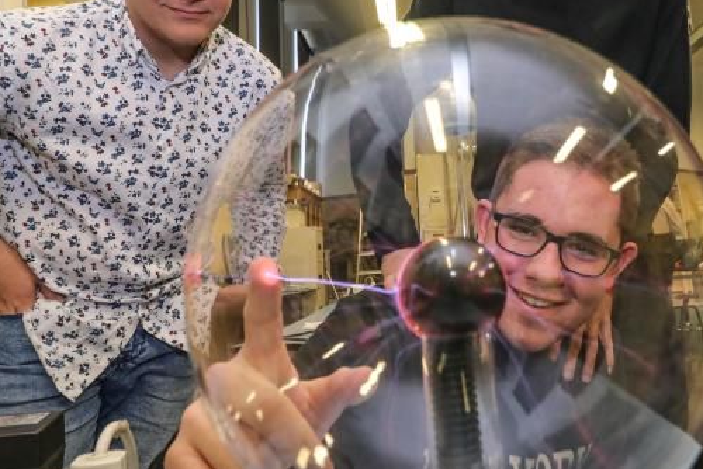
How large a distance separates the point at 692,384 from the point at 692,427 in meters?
0.03

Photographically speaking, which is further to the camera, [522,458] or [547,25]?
[547,25]

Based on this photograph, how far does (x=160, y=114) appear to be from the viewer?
3.77ft

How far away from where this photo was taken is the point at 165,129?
3.75 feet

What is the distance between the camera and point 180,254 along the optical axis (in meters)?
1.20

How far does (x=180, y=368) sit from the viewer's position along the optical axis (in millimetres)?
1220

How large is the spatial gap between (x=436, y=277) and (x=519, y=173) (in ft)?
0.30

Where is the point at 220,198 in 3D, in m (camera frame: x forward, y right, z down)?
(0.42, -0.08, -0.02)

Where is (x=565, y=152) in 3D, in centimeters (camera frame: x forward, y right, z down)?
(37, 12, -5)

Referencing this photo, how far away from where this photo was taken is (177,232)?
1.16m

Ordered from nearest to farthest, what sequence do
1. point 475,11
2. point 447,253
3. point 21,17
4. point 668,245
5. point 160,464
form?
point 447,253, point 668,245, point 160,464, point 475,11, point 21,17

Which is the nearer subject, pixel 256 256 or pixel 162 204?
pixel 256 256

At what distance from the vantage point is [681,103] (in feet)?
2.87

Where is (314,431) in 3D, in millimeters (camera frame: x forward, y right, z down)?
(392, -19, 107)

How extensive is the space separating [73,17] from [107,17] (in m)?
0.05

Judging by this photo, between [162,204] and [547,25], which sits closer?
[547,25]

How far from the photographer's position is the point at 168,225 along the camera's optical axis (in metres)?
1.15

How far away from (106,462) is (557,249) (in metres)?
0.39

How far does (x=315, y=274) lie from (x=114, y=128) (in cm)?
84

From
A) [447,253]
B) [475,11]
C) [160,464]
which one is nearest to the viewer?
[447,253]

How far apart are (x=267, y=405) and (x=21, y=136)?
896 millimetres

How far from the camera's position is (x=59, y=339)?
114 cm

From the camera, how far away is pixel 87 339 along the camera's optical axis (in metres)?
1.15
